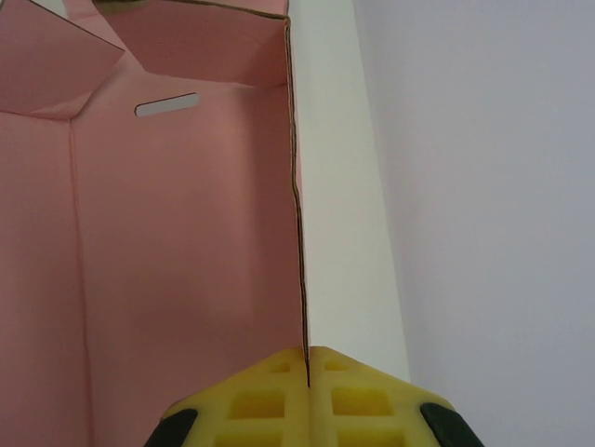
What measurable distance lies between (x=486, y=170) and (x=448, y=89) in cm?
10.6

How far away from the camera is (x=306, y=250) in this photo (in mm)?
313

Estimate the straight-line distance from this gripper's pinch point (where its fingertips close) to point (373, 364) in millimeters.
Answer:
377

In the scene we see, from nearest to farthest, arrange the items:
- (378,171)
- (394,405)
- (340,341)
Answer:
(394,405), (340,341), (378,171)

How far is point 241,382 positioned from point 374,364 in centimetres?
40.3

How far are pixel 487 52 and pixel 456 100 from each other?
0.057m

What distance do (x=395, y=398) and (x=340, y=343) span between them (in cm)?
31.1

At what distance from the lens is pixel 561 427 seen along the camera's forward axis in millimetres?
468

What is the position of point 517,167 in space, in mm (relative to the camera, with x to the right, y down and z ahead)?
(249, -64, 412)

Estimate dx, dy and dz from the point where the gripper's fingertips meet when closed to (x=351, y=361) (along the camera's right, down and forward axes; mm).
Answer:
(11, -5, -12)

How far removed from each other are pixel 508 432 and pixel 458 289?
221 mm

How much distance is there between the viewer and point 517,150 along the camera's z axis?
0.407m

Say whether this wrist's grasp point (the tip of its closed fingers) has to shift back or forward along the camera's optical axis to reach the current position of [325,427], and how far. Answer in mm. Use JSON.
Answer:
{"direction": "back", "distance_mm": 36}

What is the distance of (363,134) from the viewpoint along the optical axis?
44.7 cm

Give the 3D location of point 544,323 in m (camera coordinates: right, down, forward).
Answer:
(0.301, 0.123, 0.441)

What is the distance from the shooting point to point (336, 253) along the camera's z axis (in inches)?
14.30

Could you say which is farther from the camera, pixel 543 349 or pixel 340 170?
pixel 543 349

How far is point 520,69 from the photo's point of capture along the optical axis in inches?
15.22

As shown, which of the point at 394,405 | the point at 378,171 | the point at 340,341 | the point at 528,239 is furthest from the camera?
the point at 378,171

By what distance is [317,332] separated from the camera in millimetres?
325

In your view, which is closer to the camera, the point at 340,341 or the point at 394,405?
the point at 394,405

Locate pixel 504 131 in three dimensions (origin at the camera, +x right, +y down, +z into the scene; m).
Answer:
(0.233, -0.104, 0.409)

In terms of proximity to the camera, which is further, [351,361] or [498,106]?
[498,106]

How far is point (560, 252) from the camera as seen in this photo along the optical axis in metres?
0.413

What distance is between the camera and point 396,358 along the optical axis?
513mm

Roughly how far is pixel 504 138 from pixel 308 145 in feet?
0.795

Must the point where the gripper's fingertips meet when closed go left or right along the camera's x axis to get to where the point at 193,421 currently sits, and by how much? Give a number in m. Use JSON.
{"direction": "left", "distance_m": 0.019}
